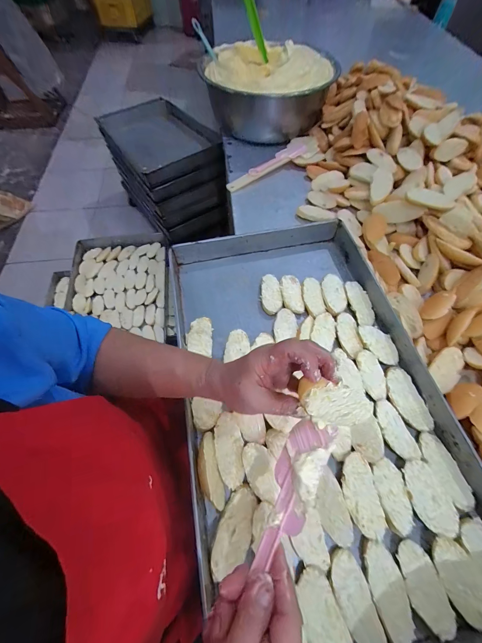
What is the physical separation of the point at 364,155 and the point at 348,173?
6.3cm

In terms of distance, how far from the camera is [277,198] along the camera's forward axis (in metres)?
0.660

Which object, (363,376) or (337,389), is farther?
(363,376)

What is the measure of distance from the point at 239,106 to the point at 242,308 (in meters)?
0.602

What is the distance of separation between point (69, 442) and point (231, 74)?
884mm

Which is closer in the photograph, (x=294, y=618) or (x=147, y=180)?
(x=294, y=618)

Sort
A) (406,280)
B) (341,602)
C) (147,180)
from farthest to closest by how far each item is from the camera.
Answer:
(147,180)
(406,280)
(341,602)

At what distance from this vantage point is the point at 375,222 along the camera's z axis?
0.561m

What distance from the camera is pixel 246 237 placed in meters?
0.534

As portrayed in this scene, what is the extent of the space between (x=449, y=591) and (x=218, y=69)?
1110 mm

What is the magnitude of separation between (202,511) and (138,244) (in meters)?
1.115

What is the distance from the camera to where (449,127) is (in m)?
0.624

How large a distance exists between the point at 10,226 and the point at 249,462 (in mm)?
2003

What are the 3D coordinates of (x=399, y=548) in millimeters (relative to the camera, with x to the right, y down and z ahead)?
(191, 274, 315)

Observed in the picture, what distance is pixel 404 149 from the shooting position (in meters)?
0.626

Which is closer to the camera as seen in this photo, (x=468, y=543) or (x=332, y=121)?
(x=468, y=543)

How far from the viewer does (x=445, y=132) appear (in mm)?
609

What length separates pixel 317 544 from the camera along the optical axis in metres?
0.319

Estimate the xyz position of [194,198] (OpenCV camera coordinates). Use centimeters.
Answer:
(-20.8, -54.7, 116.5)

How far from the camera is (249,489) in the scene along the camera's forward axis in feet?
1.126

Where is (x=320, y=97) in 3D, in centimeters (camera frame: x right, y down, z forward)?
(21.8, -61.1, 71.3)

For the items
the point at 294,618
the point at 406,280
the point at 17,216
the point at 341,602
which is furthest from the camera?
the point at 17,216

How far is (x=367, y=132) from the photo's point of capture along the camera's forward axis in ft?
2.097
